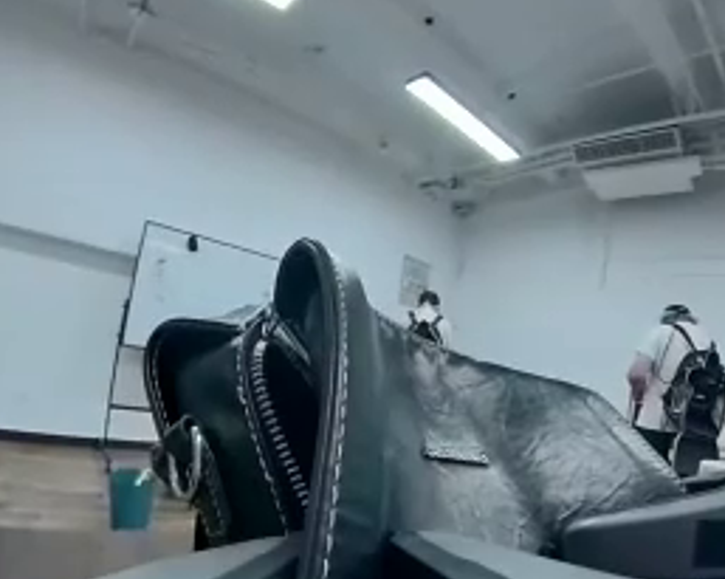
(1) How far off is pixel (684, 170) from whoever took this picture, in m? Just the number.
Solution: 2.966
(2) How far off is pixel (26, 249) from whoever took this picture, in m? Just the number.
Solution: 2.497
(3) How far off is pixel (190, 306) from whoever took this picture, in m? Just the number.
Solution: 3.039
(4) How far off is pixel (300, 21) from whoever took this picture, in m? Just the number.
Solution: 2.904
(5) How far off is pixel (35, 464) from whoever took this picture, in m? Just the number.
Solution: 2.124
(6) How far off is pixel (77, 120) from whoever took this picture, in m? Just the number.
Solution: 2.688
